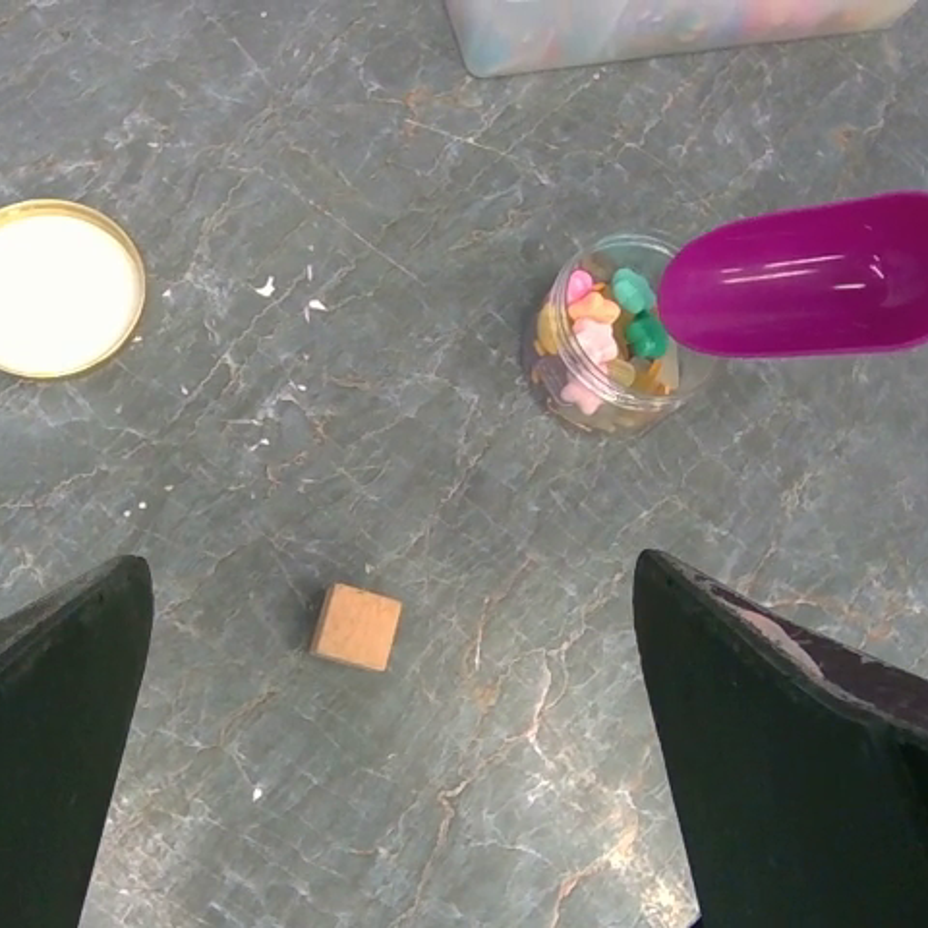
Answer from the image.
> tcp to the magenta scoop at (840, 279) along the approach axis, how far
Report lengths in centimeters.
18.2
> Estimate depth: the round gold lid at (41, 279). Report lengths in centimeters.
37.8
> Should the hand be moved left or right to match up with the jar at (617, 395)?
right
